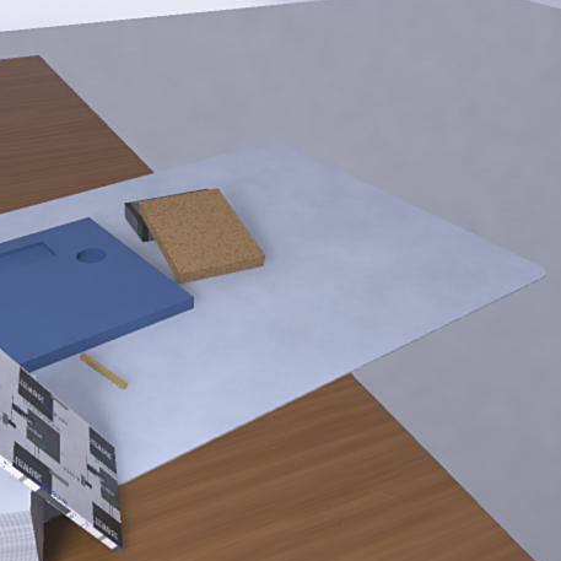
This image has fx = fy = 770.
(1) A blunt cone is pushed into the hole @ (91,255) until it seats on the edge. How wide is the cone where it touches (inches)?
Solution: 0.9
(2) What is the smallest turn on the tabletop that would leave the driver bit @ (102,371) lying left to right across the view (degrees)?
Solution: 41
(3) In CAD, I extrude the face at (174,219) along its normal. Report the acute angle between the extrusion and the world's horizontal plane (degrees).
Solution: 79
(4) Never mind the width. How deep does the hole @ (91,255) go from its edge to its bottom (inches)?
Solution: 0.2
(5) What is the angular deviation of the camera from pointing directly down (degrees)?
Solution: 59
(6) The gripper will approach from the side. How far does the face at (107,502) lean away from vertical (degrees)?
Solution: 36
